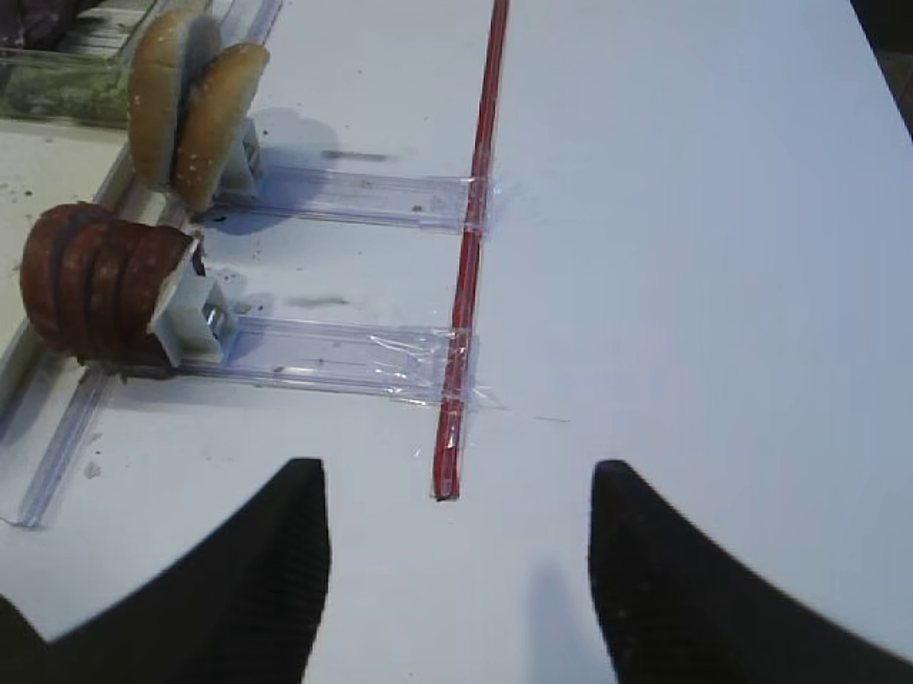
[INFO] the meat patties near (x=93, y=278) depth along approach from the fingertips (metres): 0.174
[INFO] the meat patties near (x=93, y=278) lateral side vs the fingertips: left
